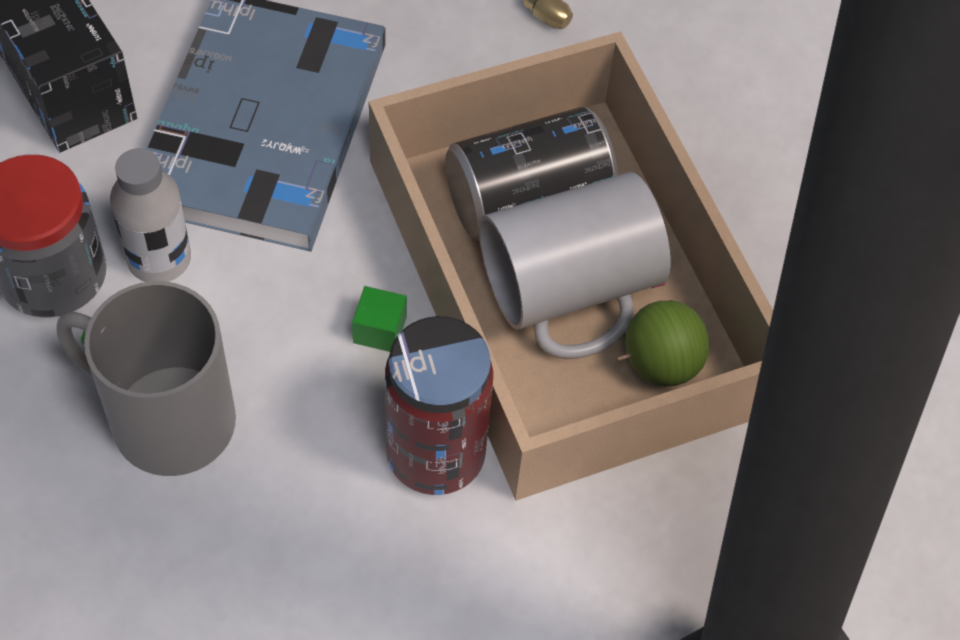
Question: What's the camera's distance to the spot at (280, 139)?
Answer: About 123.9 centimetres.

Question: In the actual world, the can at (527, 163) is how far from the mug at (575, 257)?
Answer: About 9.7 centimetres.

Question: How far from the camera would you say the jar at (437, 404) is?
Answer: About 100.8 centimetres.

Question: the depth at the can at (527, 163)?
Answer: About 117.4 centimetres.

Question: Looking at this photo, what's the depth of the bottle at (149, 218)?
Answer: About 112.9 centimetres.

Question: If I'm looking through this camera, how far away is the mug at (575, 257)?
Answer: About 111.3 centimetres.

